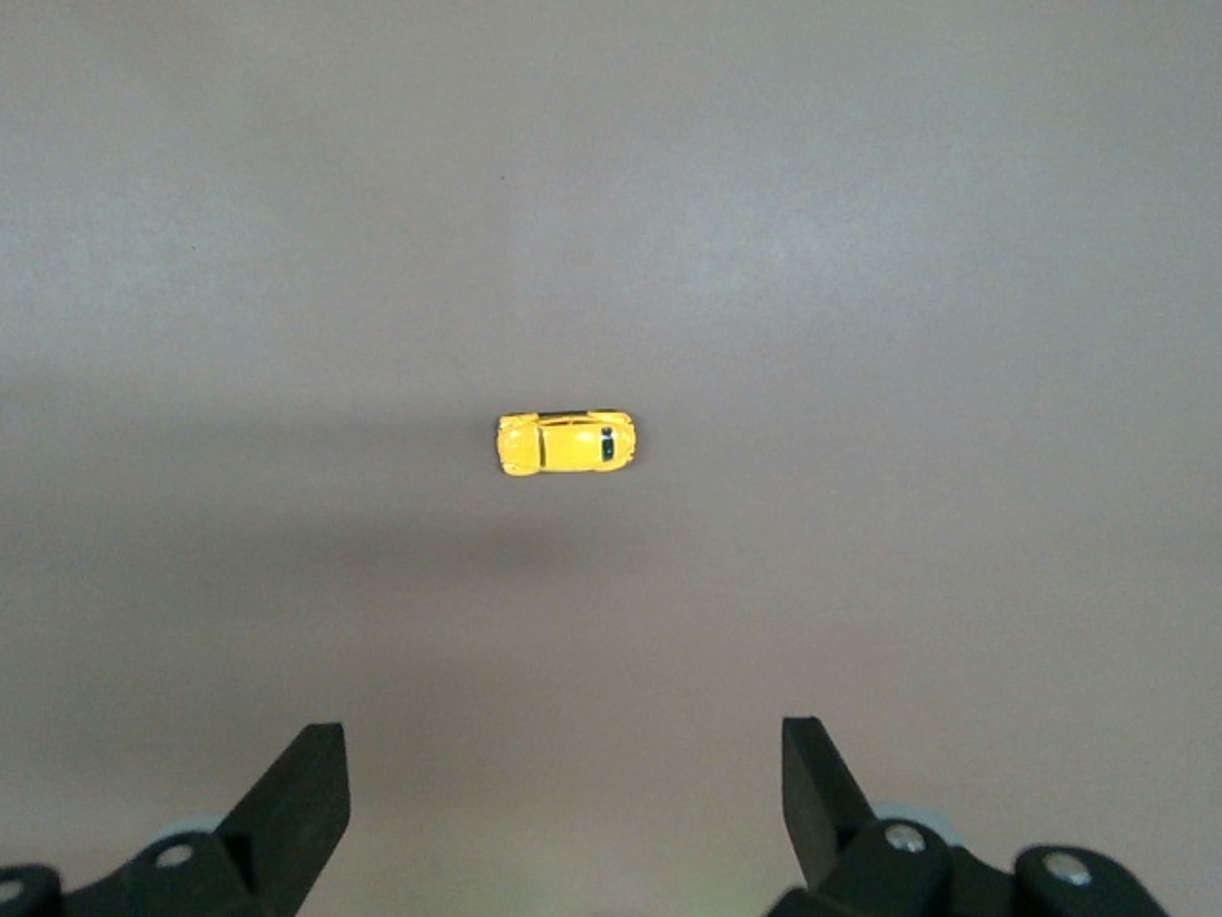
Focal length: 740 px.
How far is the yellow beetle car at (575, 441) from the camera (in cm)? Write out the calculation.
Physical size ≈ 10.4 cm
Opposite edges: (497, 445), (634, 439)
Apparent size = √((634 − 497)² + (445 − 439)²) = 137 px
Depth = focal length × physical size / apparent size = 740 × 10.4 / 137 = 56.2 cm
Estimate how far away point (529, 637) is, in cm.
61.8
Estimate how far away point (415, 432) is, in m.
0.591
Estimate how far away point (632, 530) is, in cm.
59.8
